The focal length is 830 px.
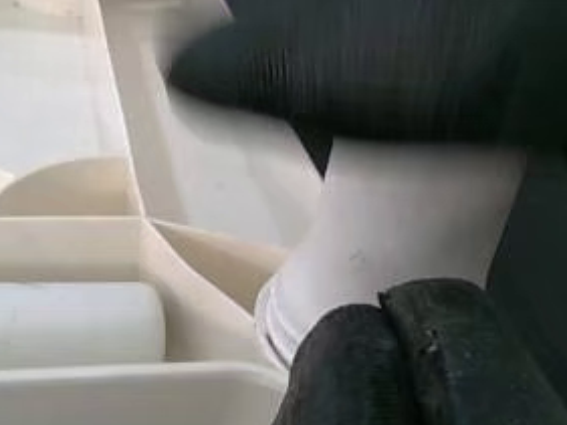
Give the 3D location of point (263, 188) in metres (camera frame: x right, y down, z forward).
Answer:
(-0.005, -0.006, 0.239)

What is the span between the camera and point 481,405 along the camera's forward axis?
0.065 metres

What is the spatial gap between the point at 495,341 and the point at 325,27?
0.157 feet

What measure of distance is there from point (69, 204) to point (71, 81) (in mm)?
123

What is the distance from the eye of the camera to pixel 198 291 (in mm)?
164

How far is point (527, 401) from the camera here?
0.216 ft

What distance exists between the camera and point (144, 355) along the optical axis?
0.513ft

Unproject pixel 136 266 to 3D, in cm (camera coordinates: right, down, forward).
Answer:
(-3.0, 1.2, 17.4)

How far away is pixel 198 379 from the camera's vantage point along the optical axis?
0.480 feet

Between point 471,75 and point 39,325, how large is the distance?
93 millimetres

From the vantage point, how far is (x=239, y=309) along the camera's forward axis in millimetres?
163

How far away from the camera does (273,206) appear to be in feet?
0.763

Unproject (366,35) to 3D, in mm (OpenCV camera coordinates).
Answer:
(10, -22, 102)

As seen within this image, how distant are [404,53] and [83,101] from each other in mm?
202

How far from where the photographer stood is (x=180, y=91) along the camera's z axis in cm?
11.8

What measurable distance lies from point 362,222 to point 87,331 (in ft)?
0.185

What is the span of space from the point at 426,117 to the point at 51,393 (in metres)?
0.081

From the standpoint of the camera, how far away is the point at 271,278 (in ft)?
0.546
